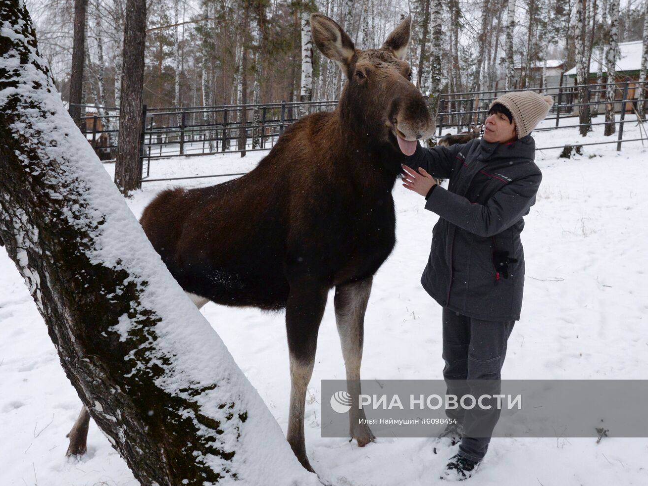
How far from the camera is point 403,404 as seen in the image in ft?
11.0

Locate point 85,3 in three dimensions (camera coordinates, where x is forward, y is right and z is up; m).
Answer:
(13.42, -7.00, 7.03)

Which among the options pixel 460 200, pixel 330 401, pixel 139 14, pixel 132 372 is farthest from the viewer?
pixel 139 14

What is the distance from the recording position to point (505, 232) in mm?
2496

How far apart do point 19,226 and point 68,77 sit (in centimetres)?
3665

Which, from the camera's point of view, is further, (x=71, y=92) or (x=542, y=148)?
(x=71, y=92)

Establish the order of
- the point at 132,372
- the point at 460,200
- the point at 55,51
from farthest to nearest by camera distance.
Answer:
the point at 55,51
the point at 460,200
the point at 132,372

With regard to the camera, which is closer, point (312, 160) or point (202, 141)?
point (312, 160)

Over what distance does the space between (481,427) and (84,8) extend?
15389 millimetres

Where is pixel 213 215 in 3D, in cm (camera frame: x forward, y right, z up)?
(282, -68, 17)

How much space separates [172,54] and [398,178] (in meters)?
31.1

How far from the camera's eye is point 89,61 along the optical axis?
22.4 metres

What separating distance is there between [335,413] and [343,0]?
2134 centimetres

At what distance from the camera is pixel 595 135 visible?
50.7ft

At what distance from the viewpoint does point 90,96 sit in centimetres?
4540

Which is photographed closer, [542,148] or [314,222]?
[314,222]

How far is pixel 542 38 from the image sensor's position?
30.0m

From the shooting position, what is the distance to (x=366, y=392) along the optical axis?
3472mm

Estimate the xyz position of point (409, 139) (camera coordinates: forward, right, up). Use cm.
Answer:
(216, 40, 49)

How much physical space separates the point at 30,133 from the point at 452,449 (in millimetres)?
2750

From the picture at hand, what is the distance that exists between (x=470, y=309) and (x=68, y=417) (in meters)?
2.91

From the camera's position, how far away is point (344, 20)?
593 inches

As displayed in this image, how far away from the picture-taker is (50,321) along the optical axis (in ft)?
5.58
